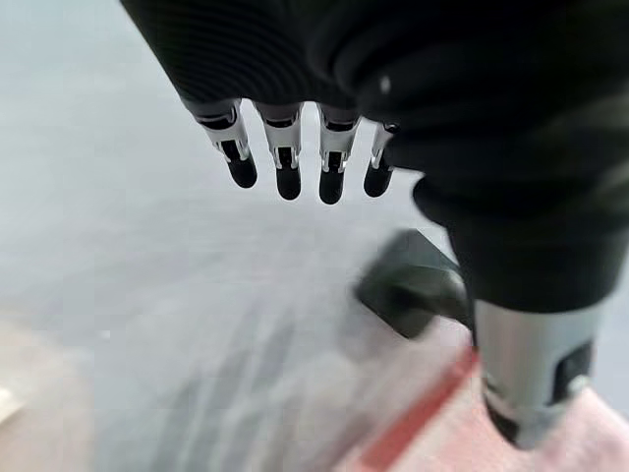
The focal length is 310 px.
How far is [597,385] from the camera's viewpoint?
0.838 ft

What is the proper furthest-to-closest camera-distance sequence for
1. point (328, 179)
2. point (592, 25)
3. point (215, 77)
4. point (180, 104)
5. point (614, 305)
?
point (614, 305) → point (180, 104) → point (328, 179) → point (215, 77) → point (592, 25)

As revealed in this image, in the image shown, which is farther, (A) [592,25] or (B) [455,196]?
(B) [455,196]

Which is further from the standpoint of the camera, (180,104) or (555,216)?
(180,104)

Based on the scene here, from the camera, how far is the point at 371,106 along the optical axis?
6.7cm

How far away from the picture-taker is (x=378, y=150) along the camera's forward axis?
139mm

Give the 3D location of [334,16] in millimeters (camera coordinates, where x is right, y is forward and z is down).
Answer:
(2, 55, -42)

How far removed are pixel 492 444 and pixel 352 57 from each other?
228 millimetres

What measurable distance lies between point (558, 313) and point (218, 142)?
13.6 cm

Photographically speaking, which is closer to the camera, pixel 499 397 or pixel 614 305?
pixel 499 397

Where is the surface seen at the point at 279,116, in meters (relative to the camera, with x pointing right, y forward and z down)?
(-0.015, 0.113, -0.050)

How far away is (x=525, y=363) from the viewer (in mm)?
81

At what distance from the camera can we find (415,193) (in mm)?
77

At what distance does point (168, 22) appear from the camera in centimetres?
6.9

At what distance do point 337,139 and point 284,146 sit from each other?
0.03 m

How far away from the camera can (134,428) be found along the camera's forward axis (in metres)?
0.22

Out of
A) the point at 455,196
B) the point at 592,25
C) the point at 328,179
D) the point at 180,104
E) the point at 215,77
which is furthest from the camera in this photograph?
the point at 180,104

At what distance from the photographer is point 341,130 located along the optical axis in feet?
0.42

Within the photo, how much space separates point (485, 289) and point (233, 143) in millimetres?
118

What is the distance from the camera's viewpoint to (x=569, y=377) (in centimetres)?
8.0

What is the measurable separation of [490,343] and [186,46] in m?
0.11

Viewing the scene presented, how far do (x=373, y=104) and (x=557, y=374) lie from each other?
81 mm

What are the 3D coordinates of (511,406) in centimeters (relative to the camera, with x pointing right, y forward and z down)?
(5.6, 9.2, 4.6)
